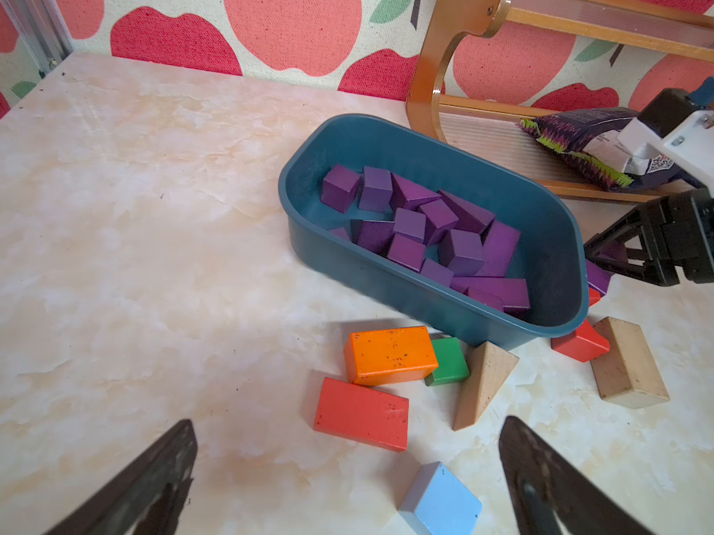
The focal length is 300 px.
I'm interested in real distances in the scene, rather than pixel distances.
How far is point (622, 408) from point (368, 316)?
0.216 m

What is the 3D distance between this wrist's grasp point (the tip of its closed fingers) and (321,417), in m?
0.104

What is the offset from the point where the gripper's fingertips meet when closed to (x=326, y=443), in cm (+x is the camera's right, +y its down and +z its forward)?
(-1.6, 5.8, 10.0)

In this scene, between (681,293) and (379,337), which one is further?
(681,293)

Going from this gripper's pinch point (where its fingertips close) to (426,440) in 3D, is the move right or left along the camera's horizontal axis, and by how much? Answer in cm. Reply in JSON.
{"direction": "right", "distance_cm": 5.1}

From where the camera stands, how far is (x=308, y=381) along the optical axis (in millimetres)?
214

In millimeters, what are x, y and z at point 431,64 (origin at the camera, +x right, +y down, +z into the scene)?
(91, -236, 371)

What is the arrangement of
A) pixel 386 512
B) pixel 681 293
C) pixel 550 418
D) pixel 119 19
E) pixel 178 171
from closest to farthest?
pixel 386 512 → pixel 550 418 → pixel 178 171 → pixel 681 293 → pixel 119 19

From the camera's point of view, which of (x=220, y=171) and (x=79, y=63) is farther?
(x=79, y=63)

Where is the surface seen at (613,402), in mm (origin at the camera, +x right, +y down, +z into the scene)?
(207, 102, 254)

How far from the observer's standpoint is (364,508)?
0.182 metres

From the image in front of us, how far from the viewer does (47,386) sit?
0.180m

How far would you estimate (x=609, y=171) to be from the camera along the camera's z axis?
1.209ft

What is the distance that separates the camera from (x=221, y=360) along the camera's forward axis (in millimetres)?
210

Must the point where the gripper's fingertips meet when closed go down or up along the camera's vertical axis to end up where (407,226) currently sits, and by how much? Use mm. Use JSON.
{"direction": "up", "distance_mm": 84}

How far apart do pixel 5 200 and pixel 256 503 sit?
0.310 meters

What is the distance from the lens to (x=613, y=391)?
0.811 feet

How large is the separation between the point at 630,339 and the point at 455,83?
420 mm

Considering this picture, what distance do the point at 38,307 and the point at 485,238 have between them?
1.206 feet

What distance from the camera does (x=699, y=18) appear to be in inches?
15.54

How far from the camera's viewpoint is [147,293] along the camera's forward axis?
0.736 feet

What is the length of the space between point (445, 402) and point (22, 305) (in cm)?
30.9

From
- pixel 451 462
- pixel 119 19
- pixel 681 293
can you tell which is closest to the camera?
pixel 451 462

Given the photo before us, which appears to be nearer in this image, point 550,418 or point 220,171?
point 550,418

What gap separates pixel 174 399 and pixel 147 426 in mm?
19

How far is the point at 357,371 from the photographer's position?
0.654 ft

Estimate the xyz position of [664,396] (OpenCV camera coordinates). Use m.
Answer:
(0.226, 0.089, 0.234)
